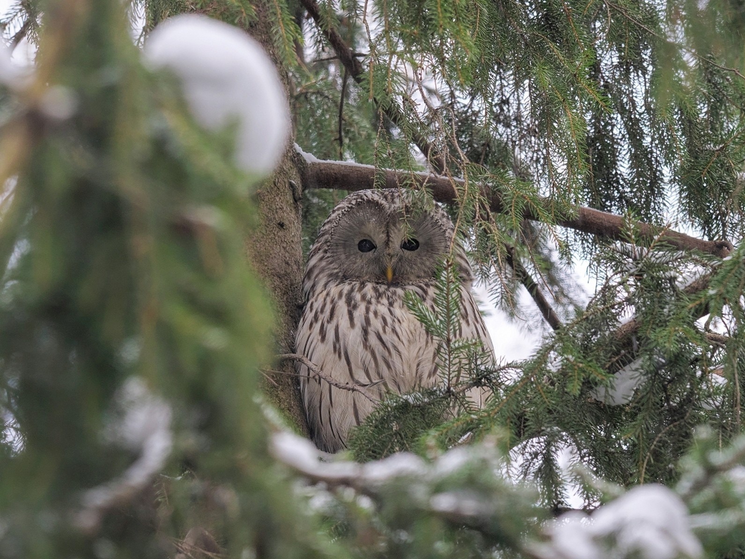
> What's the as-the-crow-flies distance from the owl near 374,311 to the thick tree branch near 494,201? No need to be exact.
1 ft
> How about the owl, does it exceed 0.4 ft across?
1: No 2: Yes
2
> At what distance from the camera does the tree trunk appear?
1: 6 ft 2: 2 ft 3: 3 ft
1
